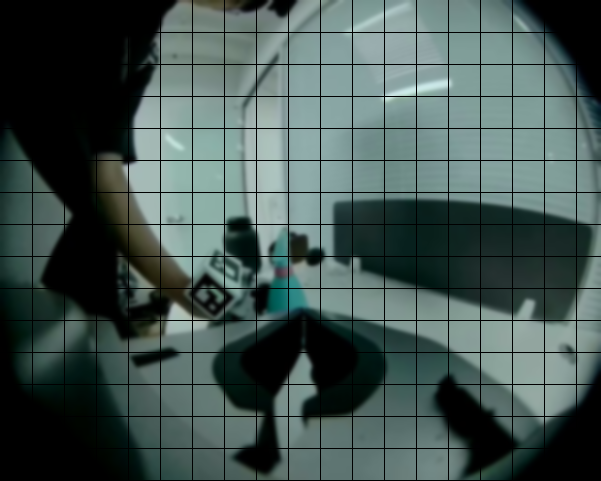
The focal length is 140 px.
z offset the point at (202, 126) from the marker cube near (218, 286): 1.04 m
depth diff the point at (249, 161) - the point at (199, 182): 0.32 m
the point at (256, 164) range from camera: 1.75 m
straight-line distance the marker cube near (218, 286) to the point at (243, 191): 1.80 m
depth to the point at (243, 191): 1.70 m
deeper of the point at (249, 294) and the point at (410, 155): The point at (410, 155)
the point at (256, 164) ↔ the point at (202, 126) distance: 0.85 m
